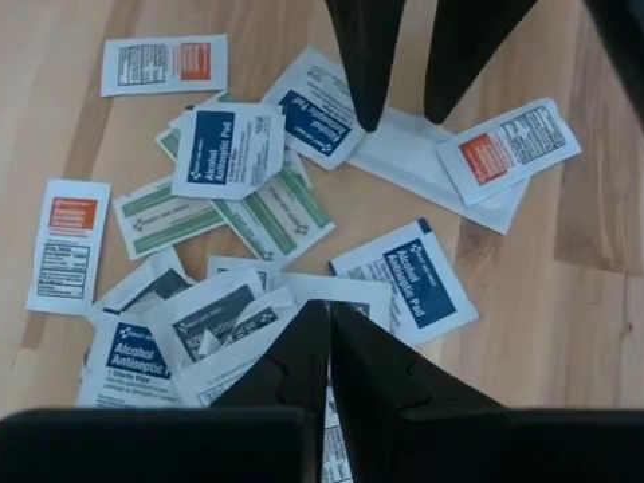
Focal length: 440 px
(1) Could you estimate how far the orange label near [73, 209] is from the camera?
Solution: 20.7 cm.
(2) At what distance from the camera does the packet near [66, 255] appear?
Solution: 20.2 cm.
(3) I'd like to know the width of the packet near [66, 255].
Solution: 3.1 cm.
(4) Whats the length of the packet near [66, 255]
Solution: 6.2 cm.
